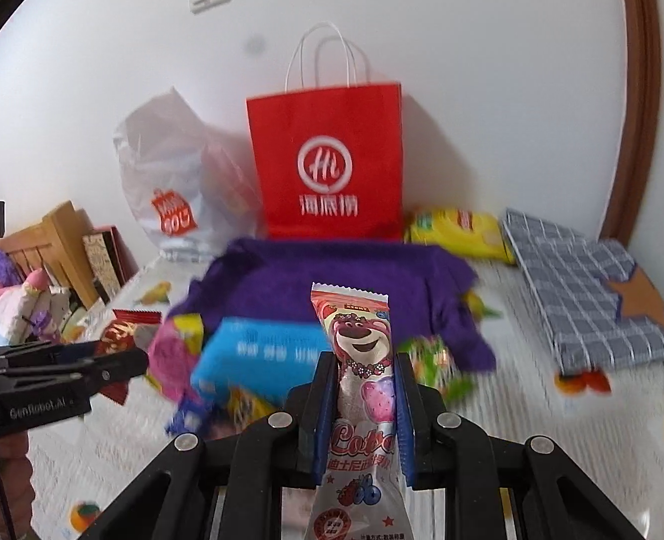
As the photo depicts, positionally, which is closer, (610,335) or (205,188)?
(610,335)

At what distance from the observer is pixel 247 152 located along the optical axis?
55.6 cm

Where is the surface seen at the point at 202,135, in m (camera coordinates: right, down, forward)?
(-0.220, -0.225, 0.449)

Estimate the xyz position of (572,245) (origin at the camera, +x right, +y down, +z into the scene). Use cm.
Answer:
(43.7, -5.2, 43.8)

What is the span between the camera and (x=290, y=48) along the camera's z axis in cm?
42.9

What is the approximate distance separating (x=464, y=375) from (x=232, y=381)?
0.225 meters

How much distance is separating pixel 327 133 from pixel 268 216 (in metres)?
0.176

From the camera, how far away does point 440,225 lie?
47.7cm

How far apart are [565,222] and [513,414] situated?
46.5 cm

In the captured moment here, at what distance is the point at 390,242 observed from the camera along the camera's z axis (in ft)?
1.519

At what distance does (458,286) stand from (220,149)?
1.455ft

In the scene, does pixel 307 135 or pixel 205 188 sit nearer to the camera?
pixel 307 135

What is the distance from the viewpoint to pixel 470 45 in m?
0.367

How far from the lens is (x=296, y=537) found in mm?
164

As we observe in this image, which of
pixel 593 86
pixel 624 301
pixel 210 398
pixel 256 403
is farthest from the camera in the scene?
pixel 593 86

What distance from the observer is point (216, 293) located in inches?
16.52

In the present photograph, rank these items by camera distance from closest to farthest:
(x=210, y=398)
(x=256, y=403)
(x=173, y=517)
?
(x=173, y=517) → (x=256, y=403) → (x=210, y=398)

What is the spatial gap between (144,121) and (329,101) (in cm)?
28.6

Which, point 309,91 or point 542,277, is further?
point 309,91

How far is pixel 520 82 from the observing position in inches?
14.90

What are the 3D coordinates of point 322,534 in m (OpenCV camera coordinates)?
(-0.005, 0.072, 0.061)

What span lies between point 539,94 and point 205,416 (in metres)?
0.654

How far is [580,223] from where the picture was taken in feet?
1.585
